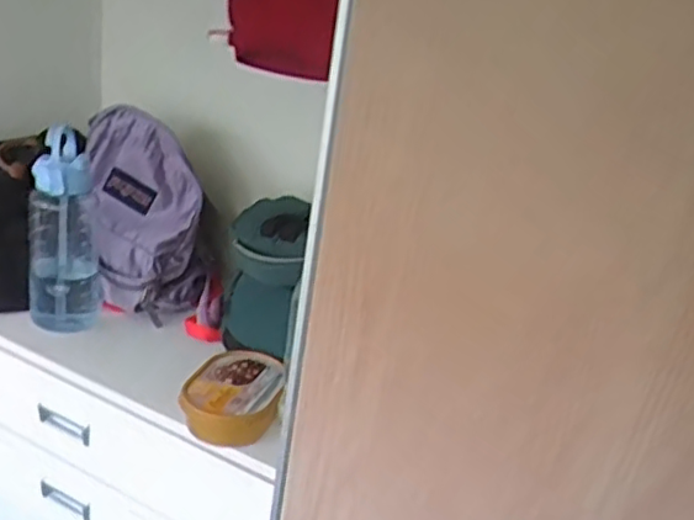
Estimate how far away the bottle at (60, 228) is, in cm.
118.9
